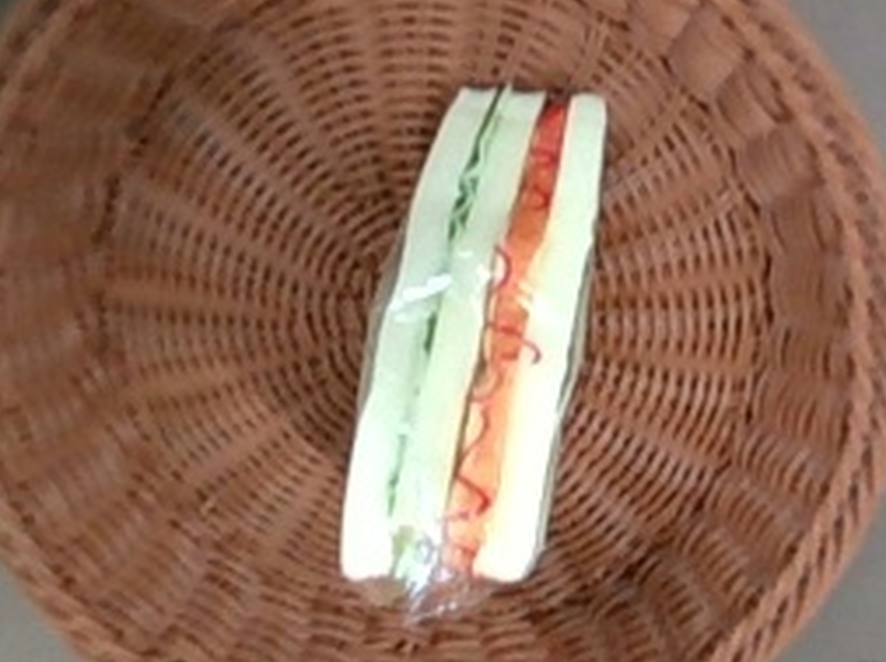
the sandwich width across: 55mm
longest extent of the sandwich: 155mm
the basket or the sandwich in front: the sandwich
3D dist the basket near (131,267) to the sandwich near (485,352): 156mm
